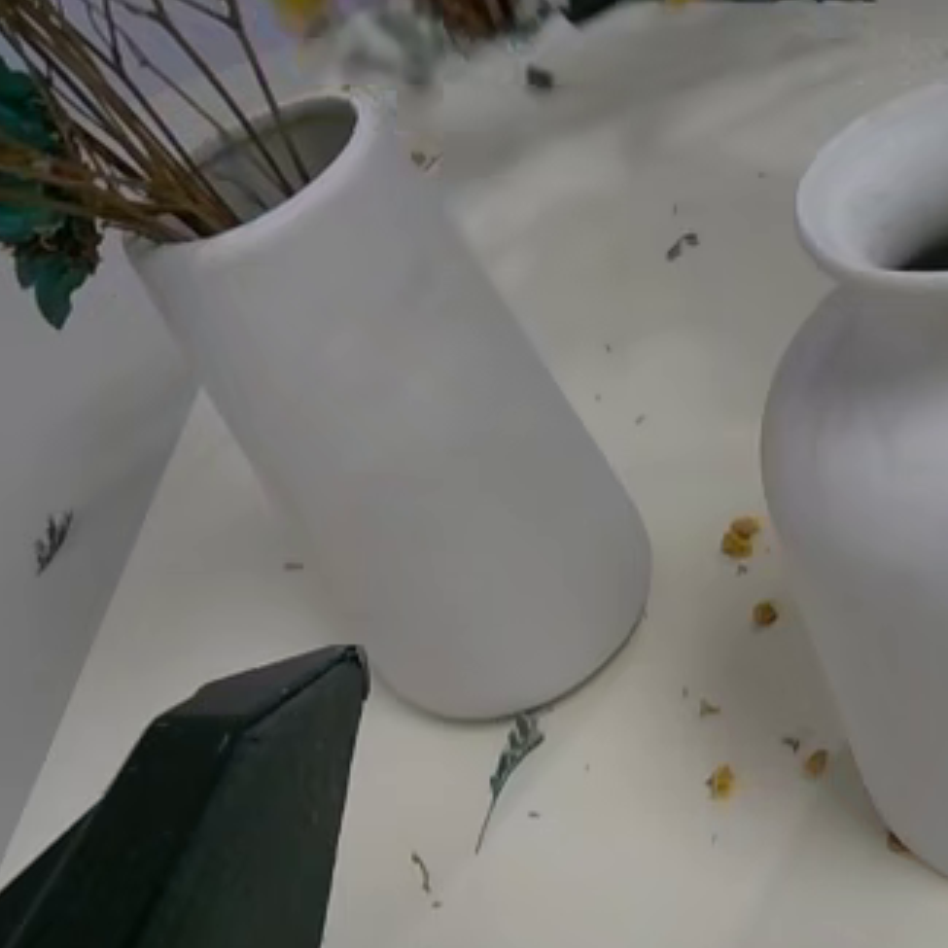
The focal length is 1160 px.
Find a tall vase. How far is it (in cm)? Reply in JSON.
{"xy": [374, 377], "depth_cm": 22.2}
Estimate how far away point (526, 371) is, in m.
0.254
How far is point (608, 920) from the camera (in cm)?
24.7
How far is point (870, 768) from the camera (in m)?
0.215
